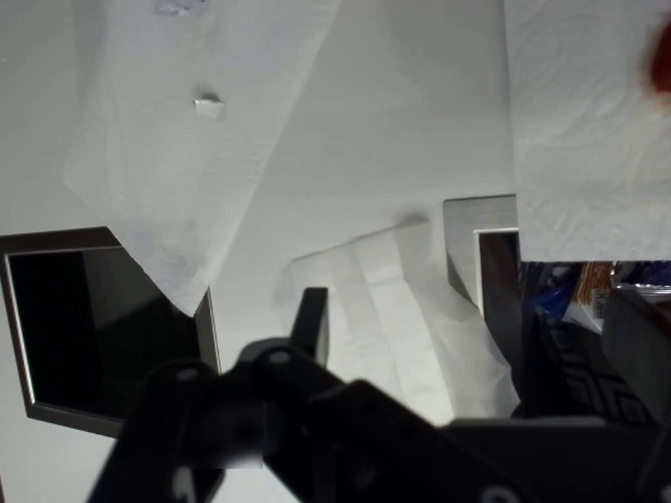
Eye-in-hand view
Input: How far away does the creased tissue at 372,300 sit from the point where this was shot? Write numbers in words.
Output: thirty centimetres
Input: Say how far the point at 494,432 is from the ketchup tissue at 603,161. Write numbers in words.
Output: seventeen centimetres
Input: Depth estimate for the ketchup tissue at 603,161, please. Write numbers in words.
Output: twenty-two centimetres
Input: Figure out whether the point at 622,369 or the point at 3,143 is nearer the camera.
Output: the point at 622,369
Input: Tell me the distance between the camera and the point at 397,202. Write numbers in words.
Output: twenty-eight centimetres
